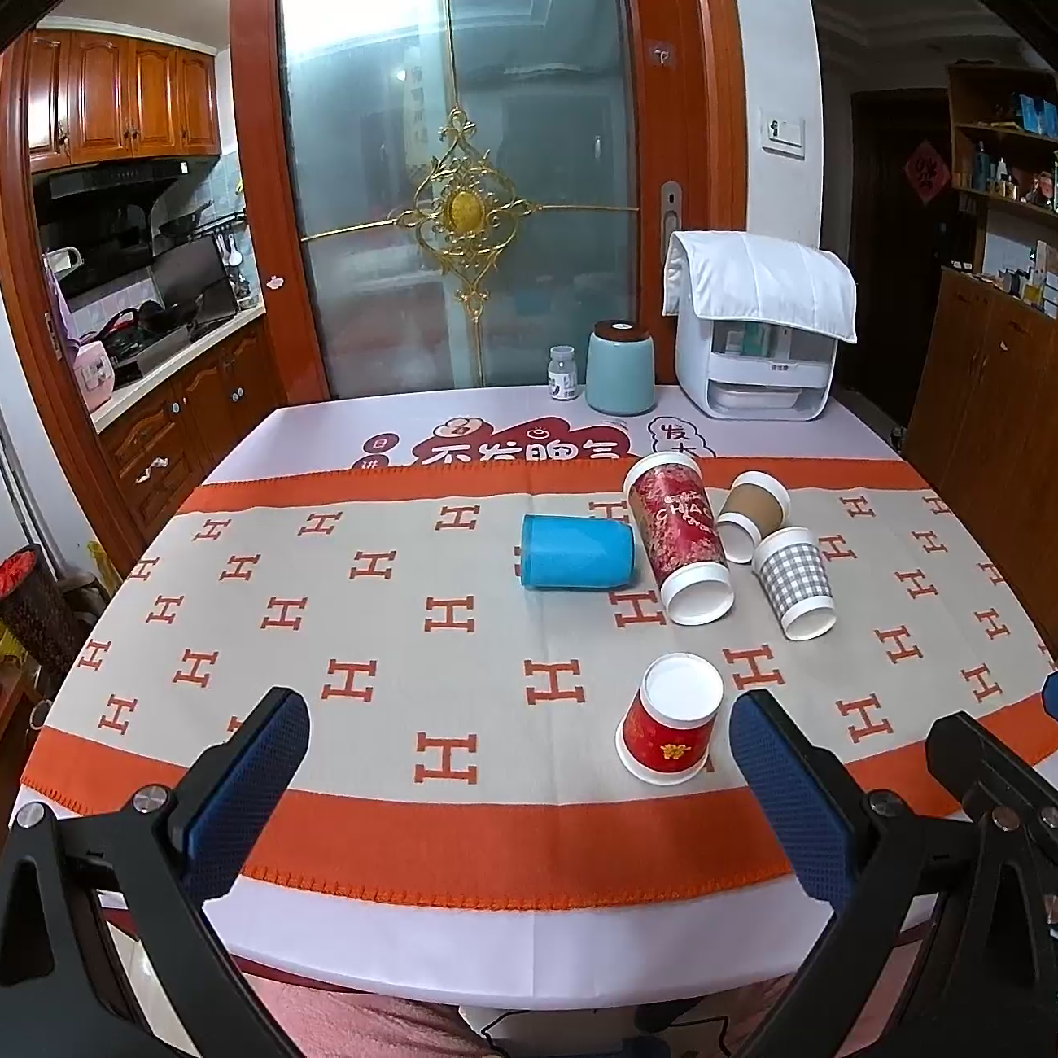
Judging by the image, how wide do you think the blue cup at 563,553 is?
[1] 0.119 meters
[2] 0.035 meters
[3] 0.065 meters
[3]
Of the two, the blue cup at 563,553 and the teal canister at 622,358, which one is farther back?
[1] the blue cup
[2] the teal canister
[2]
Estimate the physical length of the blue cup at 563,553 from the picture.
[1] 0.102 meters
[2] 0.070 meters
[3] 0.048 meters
[1]
